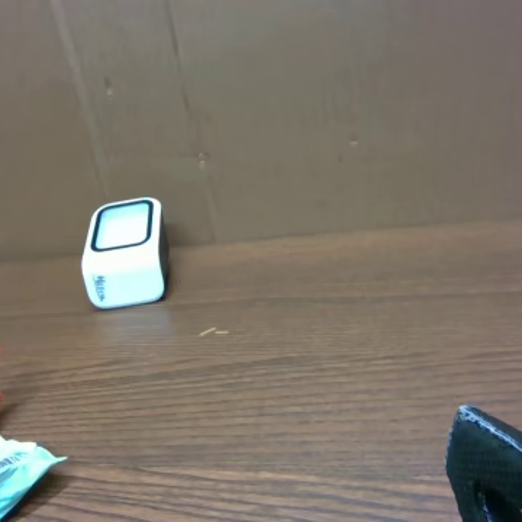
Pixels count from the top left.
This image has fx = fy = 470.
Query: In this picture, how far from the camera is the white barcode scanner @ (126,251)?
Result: 20.6 in
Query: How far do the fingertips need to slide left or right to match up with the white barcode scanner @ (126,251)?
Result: left 4.1 in
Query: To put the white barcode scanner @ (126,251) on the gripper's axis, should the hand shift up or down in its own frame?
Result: down
